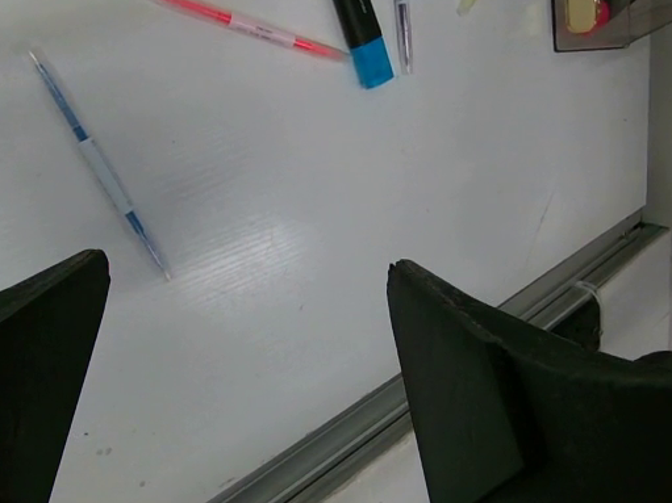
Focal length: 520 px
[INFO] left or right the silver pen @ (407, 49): Right
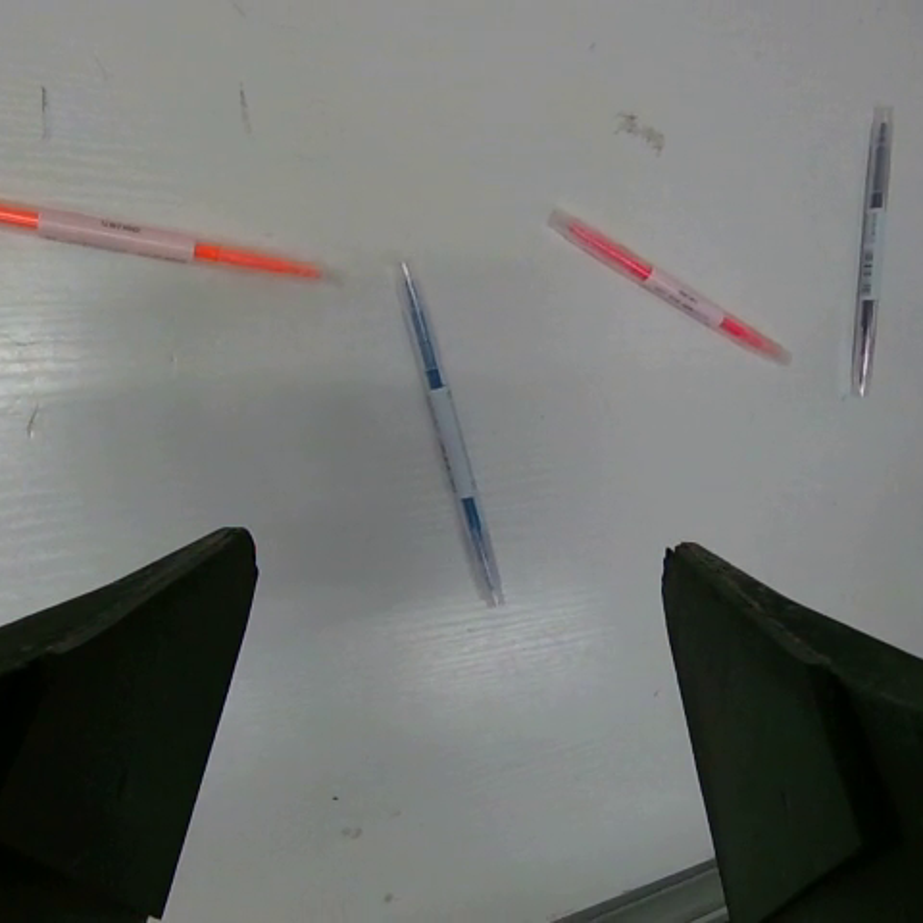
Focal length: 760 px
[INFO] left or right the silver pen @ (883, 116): Right
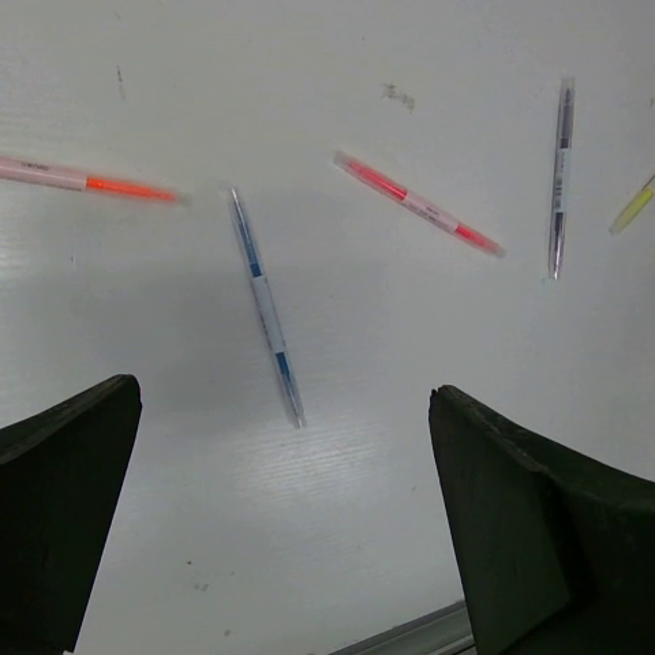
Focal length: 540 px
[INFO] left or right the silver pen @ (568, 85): Right
